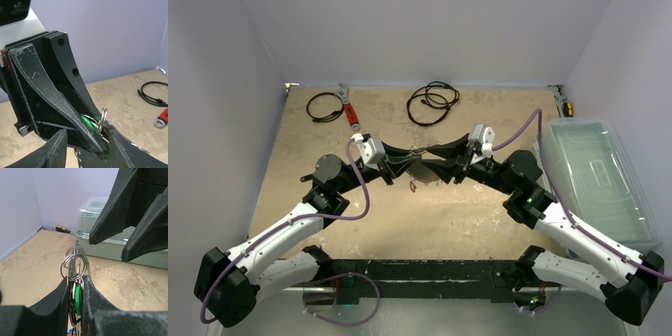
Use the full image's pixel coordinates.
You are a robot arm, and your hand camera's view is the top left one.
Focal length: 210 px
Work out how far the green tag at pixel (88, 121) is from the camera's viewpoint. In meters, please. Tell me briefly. Around 0.193 meters.
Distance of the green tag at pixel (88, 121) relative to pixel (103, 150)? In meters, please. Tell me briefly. Straight line: 0.029 meters.
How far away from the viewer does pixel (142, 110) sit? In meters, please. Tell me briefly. Maybe 0.701 meters.
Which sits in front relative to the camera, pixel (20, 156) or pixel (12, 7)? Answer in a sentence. It looks like pixel (12, 7) is nearer.
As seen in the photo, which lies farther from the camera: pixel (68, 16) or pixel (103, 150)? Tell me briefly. Farther: pixel (68, 16)
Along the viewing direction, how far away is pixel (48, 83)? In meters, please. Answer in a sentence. It's about 0.191 meters away.
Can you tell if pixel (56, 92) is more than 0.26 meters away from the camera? no
